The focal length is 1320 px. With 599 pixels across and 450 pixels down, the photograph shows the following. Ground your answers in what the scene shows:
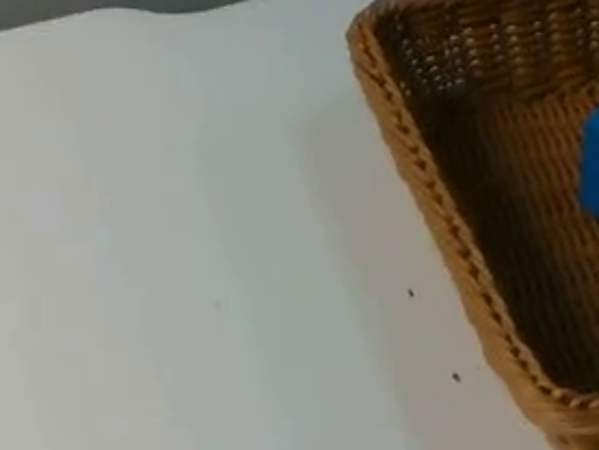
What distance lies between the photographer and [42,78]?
73.9cm

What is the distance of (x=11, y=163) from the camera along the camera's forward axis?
68.3 centimetres

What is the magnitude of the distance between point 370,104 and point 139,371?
0.154 metres

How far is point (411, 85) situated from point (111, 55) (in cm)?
18.6

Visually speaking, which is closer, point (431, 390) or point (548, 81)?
point (431, 390)

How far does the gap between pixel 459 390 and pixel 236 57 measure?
0.276m

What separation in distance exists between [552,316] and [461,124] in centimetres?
14.2

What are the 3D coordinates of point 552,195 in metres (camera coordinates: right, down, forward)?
(0.117, -0.014, 0.611)

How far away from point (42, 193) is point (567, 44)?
0.269 m

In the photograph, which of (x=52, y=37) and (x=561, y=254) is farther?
(x=52, y=37)

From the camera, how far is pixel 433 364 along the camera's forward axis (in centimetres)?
55.2

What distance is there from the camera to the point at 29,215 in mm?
649

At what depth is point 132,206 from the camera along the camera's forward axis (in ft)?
2.128

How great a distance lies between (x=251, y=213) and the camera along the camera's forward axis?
25.08 inches

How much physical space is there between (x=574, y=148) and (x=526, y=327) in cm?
12.3

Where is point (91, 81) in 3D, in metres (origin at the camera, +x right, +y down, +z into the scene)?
(-0.110, -0.076, 0.734)

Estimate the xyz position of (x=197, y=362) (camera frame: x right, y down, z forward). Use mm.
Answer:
(-43, 58, 564)

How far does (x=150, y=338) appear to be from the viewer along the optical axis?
57.7cm

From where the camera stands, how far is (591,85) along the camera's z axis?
2.204 ft

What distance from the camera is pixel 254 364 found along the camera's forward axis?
56.0cm

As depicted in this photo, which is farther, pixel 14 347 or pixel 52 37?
pixel 52 37
